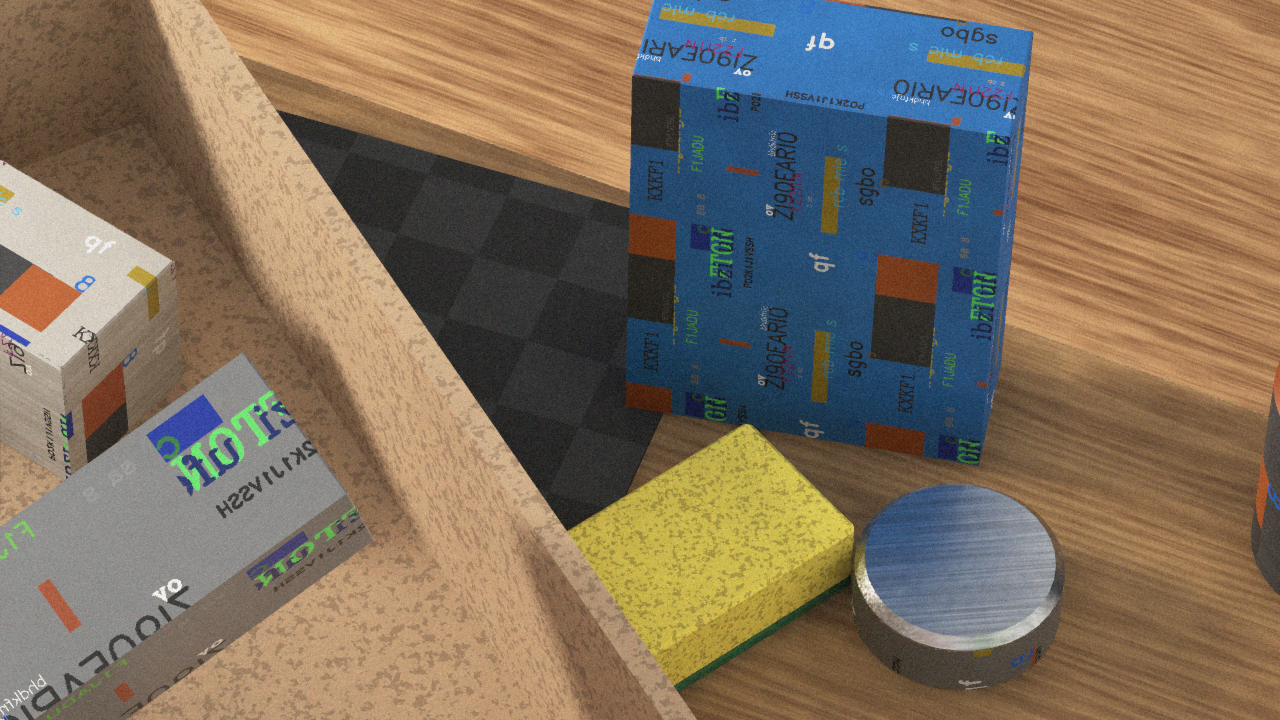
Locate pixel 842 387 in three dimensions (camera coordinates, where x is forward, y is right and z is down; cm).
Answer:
(237.8, 8.3, 1.1)

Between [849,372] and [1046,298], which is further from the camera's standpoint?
[1046,298]

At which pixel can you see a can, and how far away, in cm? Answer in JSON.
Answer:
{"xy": [957, 586], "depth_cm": 231.8}

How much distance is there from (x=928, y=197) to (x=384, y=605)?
0.280 m

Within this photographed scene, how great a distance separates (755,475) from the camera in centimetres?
234.6

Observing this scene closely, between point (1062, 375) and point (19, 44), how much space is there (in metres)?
0.461

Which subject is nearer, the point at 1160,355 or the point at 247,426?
the point at 247,426

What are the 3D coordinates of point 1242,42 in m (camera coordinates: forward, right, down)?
(3.495, 0.364, -0.192)

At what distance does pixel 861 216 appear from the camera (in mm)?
2294

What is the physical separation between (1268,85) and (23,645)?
148.5cm

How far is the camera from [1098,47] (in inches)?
137.42

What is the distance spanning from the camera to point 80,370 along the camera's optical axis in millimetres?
2339

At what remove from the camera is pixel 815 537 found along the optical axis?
7.631 ft

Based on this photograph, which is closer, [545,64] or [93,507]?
[93,507]

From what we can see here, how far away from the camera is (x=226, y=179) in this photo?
242.3 centimetres

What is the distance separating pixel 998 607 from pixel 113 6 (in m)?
0.463

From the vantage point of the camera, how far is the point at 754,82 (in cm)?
225.6

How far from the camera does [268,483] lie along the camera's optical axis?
2.152m
